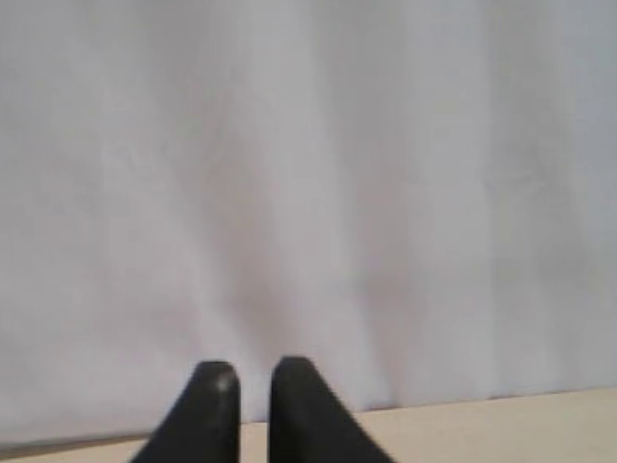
Query: Distance of the point at (153,24) relative to the point at (71,449), in centimetres? Digits only.
Result: 37.8
Query: From this vantage point, how far off is the white curtain at (196,124), in centimetres? Digits only.
Result: 65.1
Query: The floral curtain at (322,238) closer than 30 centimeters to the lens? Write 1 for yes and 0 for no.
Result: No floral curtain in view.
